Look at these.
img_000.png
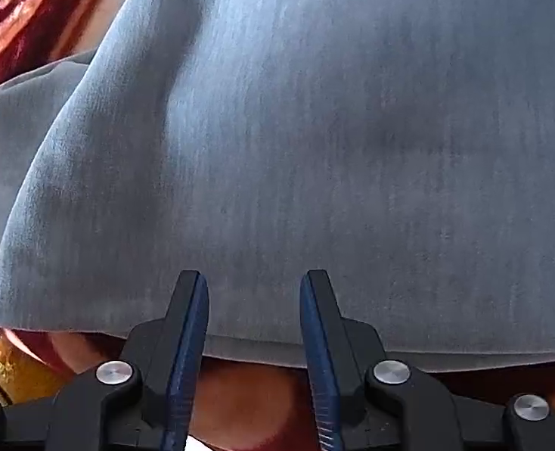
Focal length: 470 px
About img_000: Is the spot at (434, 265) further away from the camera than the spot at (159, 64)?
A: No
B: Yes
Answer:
A
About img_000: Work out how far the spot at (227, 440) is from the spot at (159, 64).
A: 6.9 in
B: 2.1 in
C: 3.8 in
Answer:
A
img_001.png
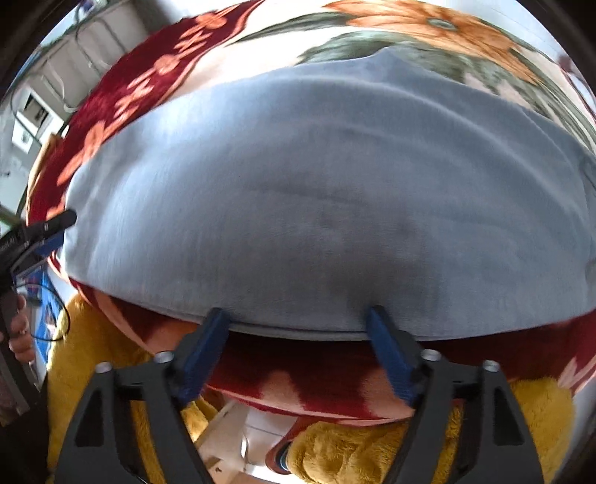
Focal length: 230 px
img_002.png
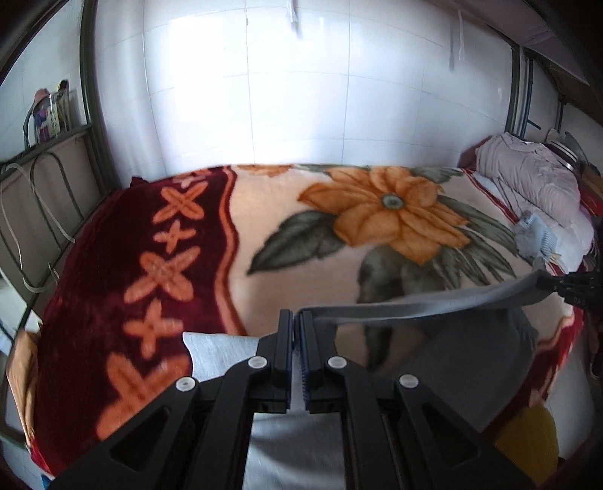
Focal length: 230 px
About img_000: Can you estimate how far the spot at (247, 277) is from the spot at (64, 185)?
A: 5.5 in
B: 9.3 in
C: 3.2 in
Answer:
C
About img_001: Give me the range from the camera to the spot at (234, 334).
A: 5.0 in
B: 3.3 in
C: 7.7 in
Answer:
A
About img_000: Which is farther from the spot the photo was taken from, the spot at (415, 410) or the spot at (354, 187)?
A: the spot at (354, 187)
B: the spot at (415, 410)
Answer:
A
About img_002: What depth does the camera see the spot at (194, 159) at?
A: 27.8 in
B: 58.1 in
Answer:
A
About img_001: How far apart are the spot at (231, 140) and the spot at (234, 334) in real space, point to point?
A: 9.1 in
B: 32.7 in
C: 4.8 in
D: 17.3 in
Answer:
C
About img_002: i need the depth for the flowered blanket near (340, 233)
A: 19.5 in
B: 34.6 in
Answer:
A
